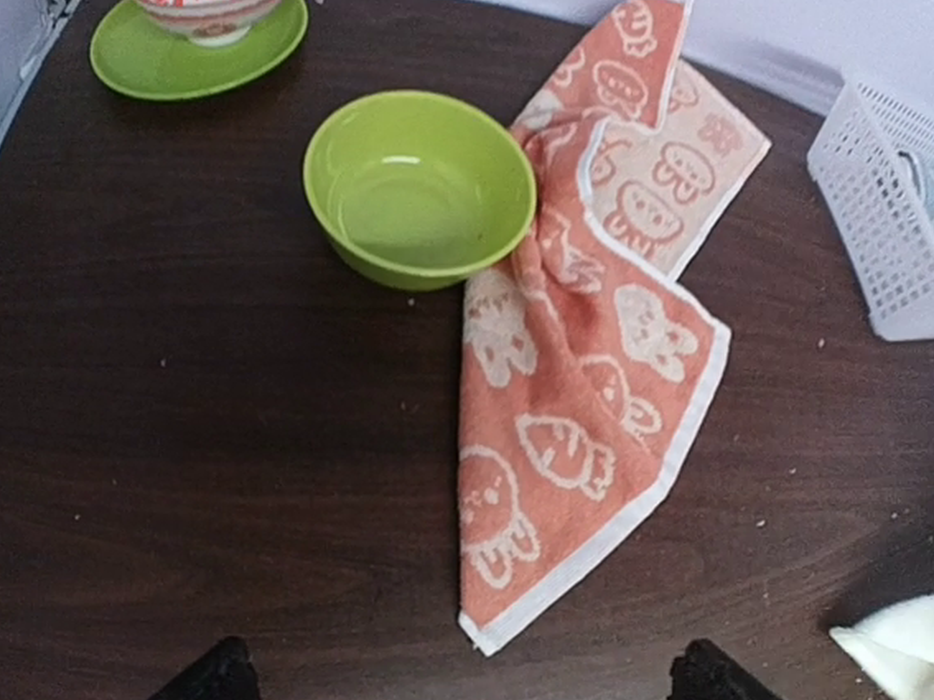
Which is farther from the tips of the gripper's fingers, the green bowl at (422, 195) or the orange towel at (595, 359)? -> green bowl
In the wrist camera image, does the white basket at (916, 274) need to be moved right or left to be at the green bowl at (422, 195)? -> left
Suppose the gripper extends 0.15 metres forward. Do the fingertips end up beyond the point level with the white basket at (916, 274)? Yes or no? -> No.
